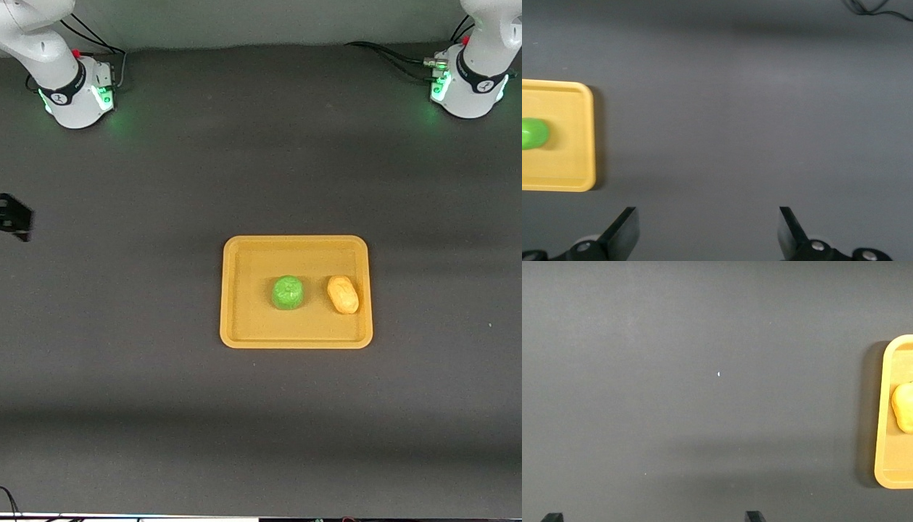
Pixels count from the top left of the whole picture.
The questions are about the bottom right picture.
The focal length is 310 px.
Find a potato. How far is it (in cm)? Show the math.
Pixel: (911, 406)
Edge pixels: (909, 382), (909, 433)
Span in the image = 433 - 382 = 51 px
Actual span ≈ 8.7 cm
Depth = focal length * actual span / span in the image = 310 * 8.7 / 51 = 52.9 cm
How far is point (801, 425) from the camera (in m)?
0.545
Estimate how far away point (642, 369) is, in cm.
53.0
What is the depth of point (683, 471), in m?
0.558
